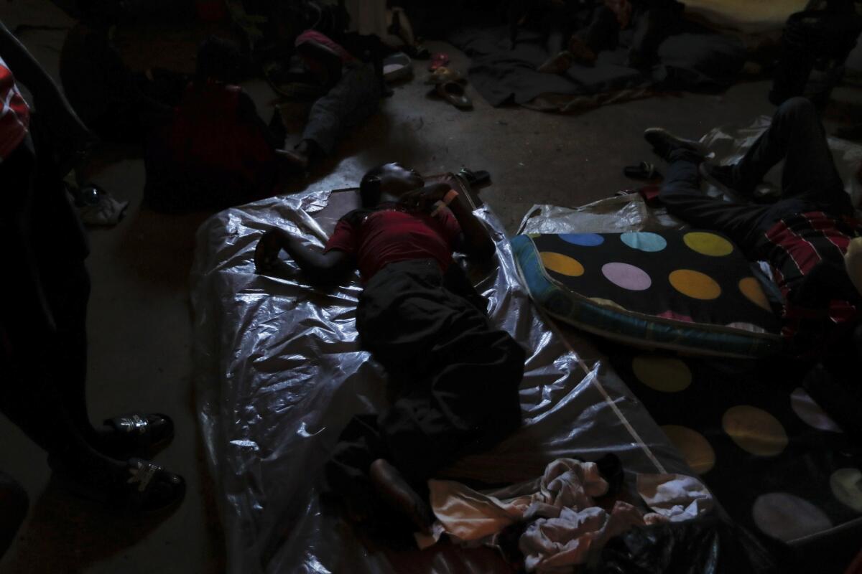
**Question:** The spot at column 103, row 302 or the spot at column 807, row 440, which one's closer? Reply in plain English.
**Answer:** Between the spot at column 807, row 440 and the spot at column 103, row 302, the lens is nearest to the spot at column 807, row 440.

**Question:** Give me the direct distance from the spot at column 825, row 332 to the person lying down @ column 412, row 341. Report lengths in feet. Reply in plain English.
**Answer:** In the real scene, the spot at column 825, row 332 and the person lying down @ column 412, row 341 are separated by 4.3 feet, point to point.

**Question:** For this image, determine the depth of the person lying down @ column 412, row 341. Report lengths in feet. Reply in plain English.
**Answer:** From where the picture was taken, the person lying down @ column 412, row 341 is about 7.0 feet away.

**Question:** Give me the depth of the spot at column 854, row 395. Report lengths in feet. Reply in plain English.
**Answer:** The distance between the lens and the spot at column 854, row 395 is 7.5 feet.

